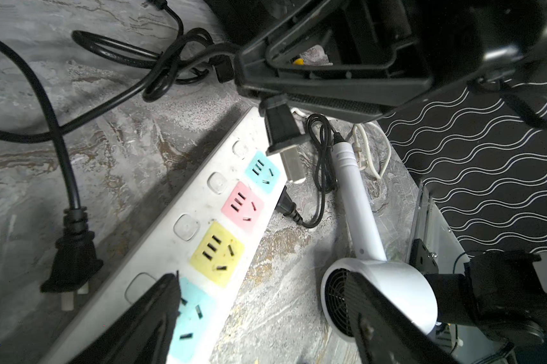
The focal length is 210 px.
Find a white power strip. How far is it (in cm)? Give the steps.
Pixel: (201, 240)
Edge pixels: (145, 234), (231, 305)
Size in pixels = √((231 - 145)² + (305 - 234)²) = 112 px
Real size ≈ 7.7 cm
Depth = focal length × real size / size in pixels = 210 × 7.7 / 112 = 14.4 cm
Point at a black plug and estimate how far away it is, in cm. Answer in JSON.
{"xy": [75, 266], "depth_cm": 11.4}
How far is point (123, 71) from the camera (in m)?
0.196
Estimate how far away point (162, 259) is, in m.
0.138
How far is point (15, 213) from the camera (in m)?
0.128
